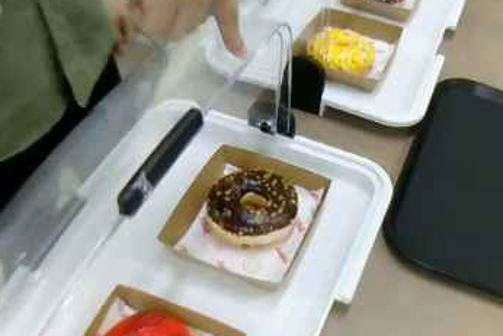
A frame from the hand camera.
true width of the chocolate-iced donut located at (253, 201): 0.09 m
farther from lens, the black tray located at (499, 211) or the red donut located at (147, 335): the black tray
depth order the chocolate-iced donut located at (253, 201) vs the white display tray located at (399, 102) - farther: the white display tray
